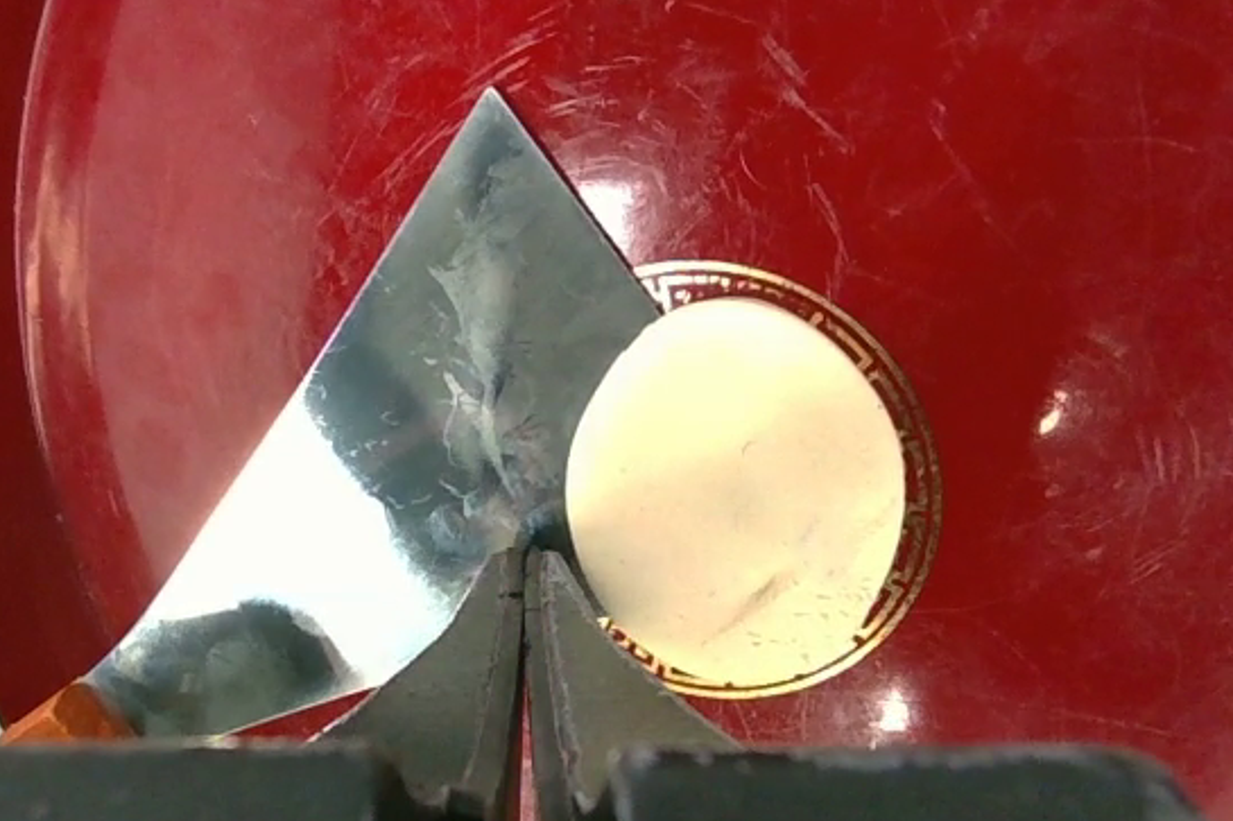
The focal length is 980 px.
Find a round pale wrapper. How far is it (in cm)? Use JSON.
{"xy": [736, 478], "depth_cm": 14.0}
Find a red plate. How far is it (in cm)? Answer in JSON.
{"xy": [1102, 141], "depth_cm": 11.7}
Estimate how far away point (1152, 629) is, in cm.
13.1
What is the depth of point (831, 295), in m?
0.134
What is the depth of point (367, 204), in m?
0.157
